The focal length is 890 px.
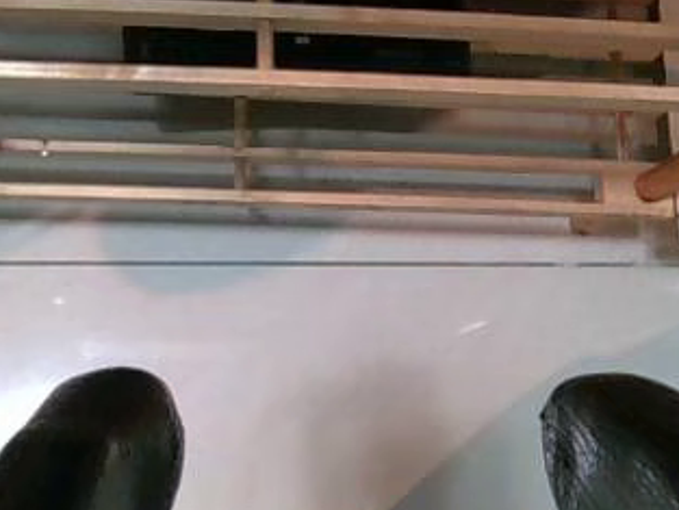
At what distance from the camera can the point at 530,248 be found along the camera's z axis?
71.9 cm

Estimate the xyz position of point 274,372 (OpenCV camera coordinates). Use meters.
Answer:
(-0.049, 0.089, 0.664)

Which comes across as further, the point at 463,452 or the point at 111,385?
the point at 463,452

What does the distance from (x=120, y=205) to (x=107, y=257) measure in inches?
1.61

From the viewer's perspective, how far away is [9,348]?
63.5 cm

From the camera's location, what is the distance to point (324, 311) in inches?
26.73

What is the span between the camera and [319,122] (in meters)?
0.71

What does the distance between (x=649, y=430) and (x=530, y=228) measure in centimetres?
65.3

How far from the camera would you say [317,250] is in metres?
0.69

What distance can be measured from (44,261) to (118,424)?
23.74 inches

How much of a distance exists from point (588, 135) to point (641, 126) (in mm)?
41

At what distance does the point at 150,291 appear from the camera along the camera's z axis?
0.66m

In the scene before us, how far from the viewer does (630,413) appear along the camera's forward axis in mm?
87

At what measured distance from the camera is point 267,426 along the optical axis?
0.66m

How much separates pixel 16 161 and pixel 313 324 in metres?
0.25

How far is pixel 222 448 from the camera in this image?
0.65 metres

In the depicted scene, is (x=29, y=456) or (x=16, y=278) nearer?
(x=29, y=456)

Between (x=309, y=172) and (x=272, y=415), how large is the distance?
0.616 ft

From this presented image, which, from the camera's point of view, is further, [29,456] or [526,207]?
[526,207]

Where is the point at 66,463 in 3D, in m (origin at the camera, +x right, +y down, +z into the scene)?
(-0.023, 0.017, 0.072)

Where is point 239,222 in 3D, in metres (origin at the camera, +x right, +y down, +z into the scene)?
(-0.077, -0.024, 0.679)
